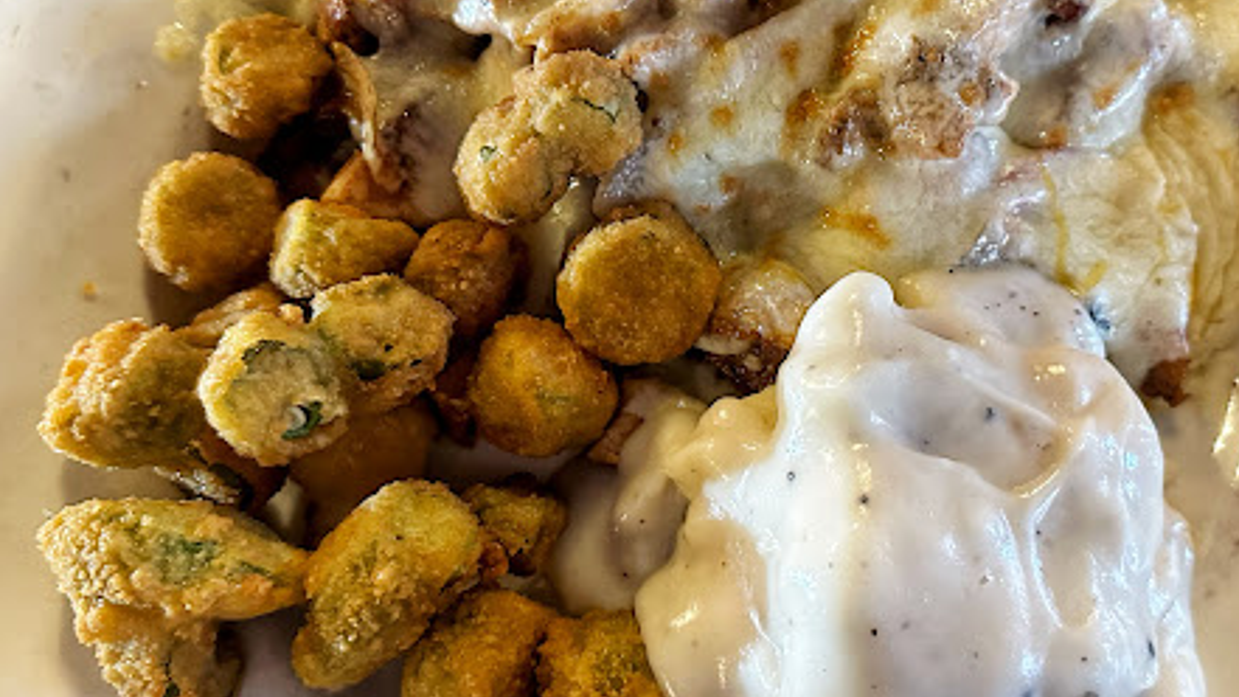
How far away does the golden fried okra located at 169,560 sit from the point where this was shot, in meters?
Roughly 0.256m.
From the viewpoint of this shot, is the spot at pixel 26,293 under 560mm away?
Yes
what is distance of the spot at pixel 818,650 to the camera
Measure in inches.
About 9.9in.
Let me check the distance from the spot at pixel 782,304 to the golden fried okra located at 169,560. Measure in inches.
Around 4.2in.
